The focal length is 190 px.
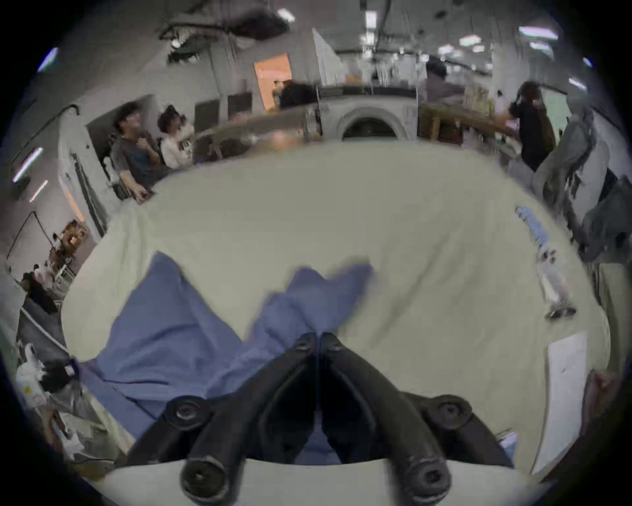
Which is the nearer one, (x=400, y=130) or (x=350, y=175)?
(x=350, y=175)

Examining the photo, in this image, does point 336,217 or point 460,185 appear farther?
point 460,185

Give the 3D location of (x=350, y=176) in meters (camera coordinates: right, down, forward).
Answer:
(0.104, -0.228, 0.522)

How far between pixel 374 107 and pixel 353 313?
113.0 cm

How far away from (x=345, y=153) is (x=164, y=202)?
849 millimetres

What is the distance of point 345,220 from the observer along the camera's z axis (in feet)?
1.204

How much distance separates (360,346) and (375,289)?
0.273 feet

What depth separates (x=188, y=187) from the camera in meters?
0.728

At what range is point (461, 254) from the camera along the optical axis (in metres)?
0.264

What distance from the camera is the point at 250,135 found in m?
1.051

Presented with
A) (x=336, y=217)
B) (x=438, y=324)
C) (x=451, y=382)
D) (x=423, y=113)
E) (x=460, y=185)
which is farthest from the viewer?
(x=423, y=113)

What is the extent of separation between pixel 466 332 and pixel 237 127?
138.7cm

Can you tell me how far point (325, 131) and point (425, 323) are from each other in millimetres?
1173

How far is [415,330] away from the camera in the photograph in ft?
0.647

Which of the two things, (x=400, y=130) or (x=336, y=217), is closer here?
(x=336, y=217)

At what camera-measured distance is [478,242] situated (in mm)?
276

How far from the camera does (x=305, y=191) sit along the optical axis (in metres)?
0.479

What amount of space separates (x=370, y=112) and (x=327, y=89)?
290 millimetres

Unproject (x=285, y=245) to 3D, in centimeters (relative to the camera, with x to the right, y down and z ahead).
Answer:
(-5.5, -1.4, 33.5)

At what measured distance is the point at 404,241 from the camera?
0.306 m

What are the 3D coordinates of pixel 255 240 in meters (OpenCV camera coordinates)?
(-0.118, -0.024, 0.356)

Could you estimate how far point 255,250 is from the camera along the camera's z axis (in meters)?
0.336

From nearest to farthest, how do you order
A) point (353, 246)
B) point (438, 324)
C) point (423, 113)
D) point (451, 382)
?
point (451, 382), point (438, 324), point (353, 246), point (423, 113)
